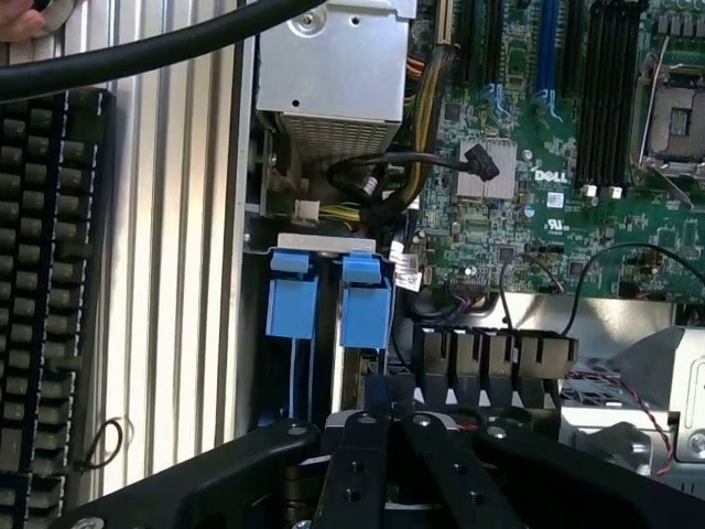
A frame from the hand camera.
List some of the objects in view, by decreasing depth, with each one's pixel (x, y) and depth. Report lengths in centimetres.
- green computer motherboard: [557, 196]; 34.2 cm
- cpu socket: [675, 143]; 34.2 cm
- black memory slot: [613, 96]; 33.3 cm
- black memory slot: [589, 97]; 33.3 cm
- silver heatsink: [502, 151]; 32.6 cm
- black memory slot: [494, 71]; 32.3 cm
- black memory slot: [572, 52]; 32.3 cm
- black memory slot: [469, 30]; 32.2 cm
- black keyboard: [55, 152]; 30.7 cm
- blue plastic latch: [367, 299]; 19.9 cm
- blue plastic latch: [293, 283]; 19.7 cm

